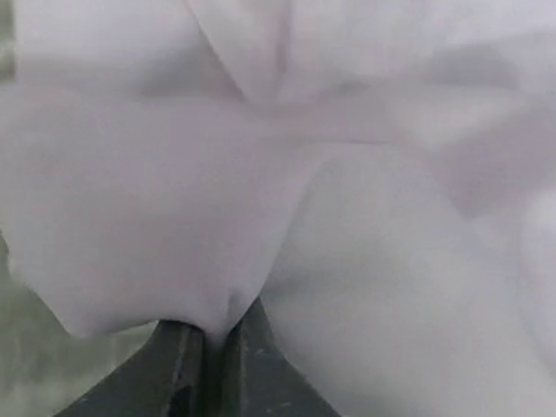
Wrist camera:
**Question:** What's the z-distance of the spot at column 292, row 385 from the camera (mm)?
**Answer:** 94 mm

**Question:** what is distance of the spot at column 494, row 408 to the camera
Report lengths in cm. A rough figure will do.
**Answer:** 16 cm

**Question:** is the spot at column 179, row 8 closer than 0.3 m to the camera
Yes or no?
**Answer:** yes

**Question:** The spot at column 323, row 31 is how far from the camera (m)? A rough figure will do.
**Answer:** 0.23 m

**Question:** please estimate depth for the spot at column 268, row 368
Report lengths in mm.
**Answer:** 100 mm

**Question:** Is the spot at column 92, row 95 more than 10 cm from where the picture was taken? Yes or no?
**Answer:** yes

